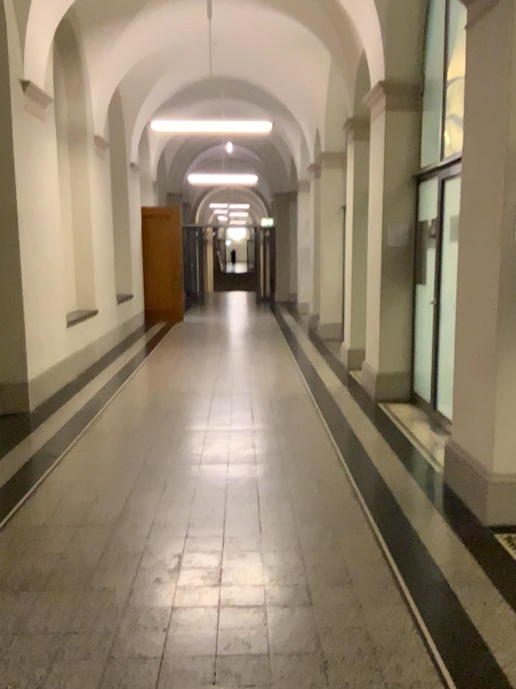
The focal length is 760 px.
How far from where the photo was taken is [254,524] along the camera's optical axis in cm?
417

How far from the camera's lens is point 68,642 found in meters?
2.91

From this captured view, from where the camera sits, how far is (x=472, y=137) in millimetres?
4152

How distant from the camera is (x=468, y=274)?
4.18m

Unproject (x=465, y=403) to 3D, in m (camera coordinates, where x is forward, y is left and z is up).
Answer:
(4.36, -1.19, -0.34)

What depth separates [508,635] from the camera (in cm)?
293

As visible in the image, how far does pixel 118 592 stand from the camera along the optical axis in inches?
131

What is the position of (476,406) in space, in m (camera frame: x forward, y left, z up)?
(4.25, -1.23, -0.35)

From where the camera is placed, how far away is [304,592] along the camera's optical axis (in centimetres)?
334

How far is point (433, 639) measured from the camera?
2.92m

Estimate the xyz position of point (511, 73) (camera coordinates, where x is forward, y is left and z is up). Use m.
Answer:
(3.94, -1.29, 1.38)

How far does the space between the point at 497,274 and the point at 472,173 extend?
566mm

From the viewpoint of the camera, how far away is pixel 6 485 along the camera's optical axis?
4.92m
